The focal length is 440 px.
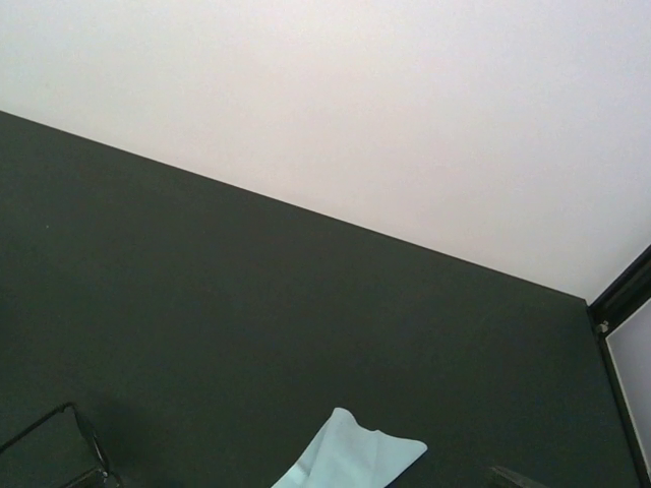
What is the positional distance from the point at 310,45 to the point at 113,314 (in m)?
0.355

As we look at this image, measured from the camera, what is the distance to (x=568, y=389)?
1.572 ft

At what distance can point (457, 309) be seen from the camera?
531 mm

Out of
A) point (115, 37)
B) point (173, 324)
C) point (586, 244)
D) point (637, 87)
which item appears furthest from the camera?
point (586, 244)

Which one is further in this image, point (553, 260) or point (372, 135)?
point (553, 260)

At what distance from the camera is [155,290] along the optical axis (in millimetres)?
448

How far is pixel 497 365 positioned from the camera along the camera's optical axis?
0.482 meters

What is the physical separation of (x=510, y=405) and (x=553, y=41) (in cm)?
35.7

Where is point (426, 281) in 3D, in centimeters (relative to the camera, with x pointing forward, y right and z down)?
(55.5, 12.3, 4.6)

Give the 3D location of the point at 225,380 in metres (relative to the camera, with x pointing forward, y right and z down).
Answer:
(0.392, -0.091, 0.124)

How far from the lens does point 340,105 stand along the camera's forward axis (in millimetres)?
521

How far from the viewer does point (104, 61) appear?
550 millimetres

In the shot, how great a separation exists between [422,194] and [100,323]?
1.314 feet

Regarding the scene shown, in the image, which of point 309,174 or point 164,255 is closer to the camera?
point 164,255

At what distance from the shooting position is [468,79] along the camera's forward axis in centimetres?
47.9

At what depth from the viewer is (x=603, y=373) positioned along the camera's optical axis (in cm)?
50.8

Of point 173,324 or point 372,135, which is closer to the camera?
point 173,324

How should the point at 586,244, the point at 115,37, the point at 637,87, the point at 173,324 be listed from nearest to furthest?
the point at 173,324 < the point at 637,87 < the point at 115,37 < the point at 586,244

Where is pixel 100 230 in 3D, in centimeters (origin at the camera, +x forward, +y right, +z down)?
(49.2, -26.3, -1.6)

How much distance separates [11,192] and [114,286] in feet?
0.681

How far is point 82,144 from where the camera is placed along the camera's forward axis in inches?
23.96

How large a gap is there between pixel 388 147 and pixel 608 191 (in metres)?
0.250

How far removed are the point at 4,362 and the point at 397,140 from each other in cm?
46.2
